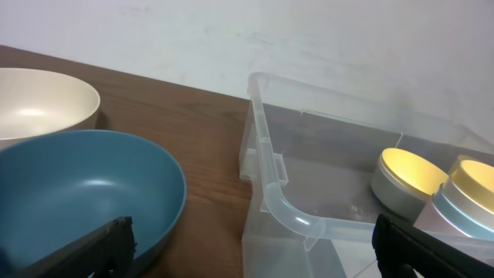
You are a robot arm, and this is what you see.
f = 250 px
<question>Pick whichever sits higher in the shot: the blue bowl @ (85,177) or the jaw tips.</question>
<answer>The blue bowl @ (85,177)</answer>
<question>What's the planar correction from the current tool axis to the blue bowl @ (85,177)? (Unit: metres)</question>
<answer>Left by 0.187 metres, then down by 0.092 metres</answer>
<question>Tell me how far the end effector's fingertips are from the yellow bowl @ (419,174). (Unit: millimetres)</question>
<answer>382 millimetres</answer>
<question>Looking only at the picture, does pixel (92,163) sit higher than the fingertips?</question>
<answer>Yes</answer>
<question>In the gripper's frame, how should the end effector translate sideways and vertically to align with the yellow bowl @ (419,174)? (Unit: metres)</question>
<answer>Right by 0.258 metres, then down by 0.141 metres</answer>
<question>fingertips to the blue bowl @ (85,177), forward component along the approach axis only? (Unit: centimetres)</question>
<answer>16.6 centimetres</answer>
